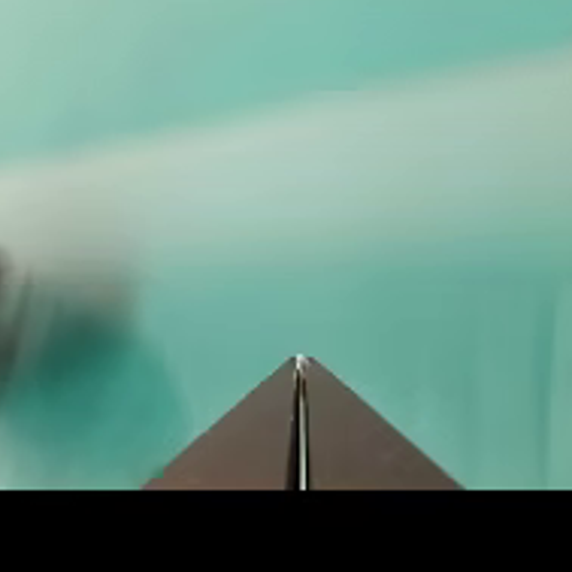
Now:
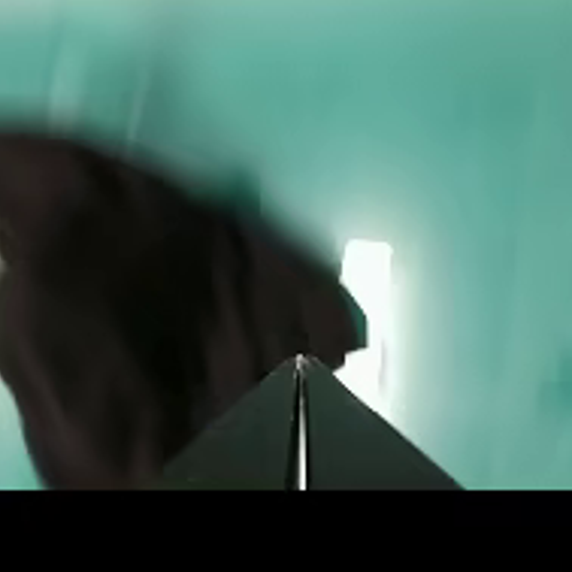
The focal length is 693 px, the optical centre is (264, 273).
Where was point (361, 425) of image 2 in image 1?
on the gripper
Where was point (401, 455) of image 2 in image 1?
on the gripper
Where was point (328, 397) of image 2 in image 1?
on the gripper
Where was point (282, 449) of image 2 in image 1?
on the gripper
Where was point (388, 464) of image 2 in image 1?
on the gripper
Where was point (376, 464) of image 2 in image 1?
on the gripper
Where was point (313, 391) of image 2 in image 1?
on the gripper
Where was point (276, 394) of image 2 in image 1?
on the gripper
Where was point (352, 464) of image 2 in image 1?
on the gripper
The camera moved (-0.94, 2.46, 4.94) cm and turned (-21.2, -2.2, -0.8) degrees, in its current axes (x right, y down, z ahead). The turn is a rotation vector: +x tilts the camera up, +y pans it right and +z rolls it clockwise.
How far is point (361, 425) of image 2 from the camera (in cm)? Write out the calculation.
In image 1: it moves with the camera, so can't triangulate
Depth by eye ≈ 12.8 cm
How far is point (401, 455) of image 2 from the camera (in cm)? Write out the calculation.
In image 1: it moves with the camera, so can't triangulate
Depth by eye ≈ 11.6 cm
